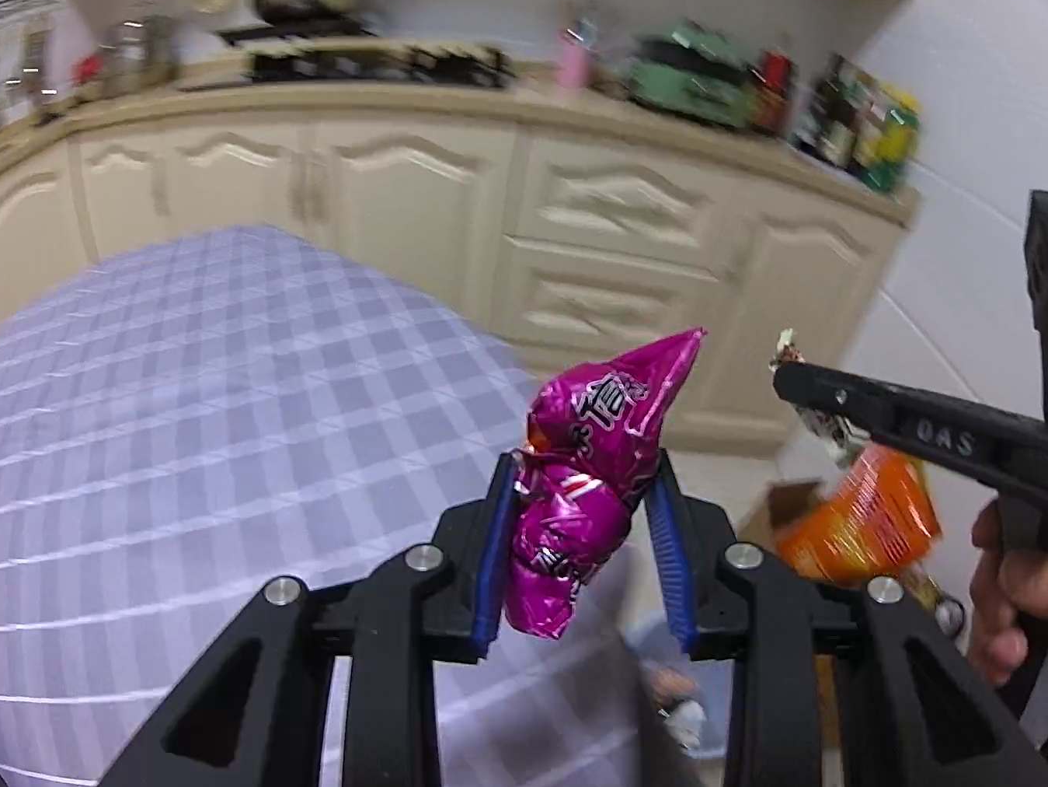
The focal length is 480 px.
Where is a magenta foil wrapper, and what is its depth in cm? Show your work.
Pixel: (590, 456)
Endpoints: (522, 448), (643, 491)
Size in pixels = √((643 − 522)² + (491 − 448)²) = 128 px
Actual size ≈ 3.0 cm
Depth = focal length × actual size ÷ size in pixels = 480 × 3.0 ÷ 128 = 11.2 cm
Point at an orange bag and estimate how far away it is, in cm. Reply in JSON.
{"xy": [875, 526], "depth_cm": 74.6}
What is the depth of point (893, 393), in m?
0.123
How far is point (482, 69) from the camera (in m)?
0.925
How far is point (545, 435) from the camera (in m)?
0.110
